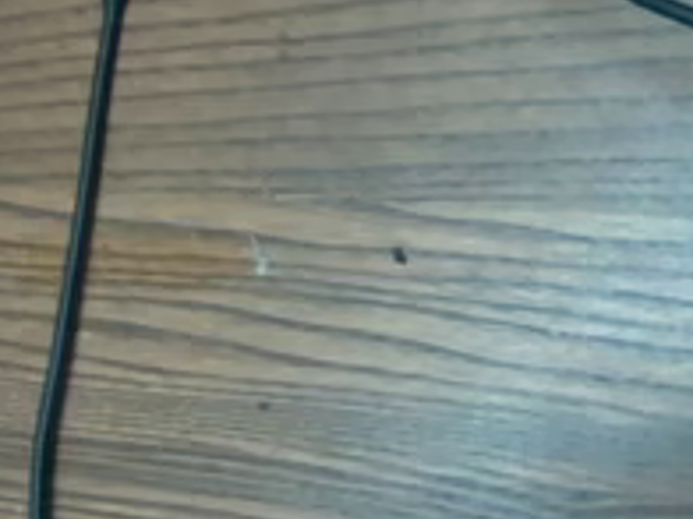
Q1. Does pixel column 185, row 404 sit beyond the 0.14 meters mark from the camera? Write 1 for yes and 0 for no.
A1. 1

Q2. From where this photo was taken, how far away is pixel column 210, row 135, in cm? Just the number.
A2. 33.8

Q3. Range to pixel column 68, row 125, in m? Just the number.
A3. 0.352

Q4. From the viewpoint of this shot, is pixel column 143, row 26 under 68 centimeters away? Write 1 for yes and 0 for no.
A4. 1

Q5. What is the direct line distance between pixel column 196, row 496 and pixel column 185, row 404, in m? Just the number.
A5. 0.026

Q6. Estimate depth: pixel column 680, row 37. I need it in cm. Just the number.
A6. 29.9

